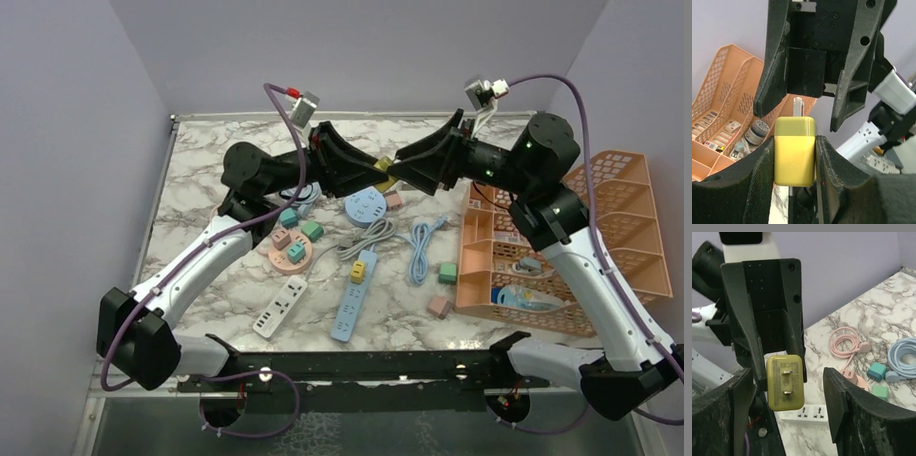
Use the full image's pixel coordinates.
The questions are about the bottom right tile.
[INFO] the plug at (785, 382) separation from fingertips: 1 cm
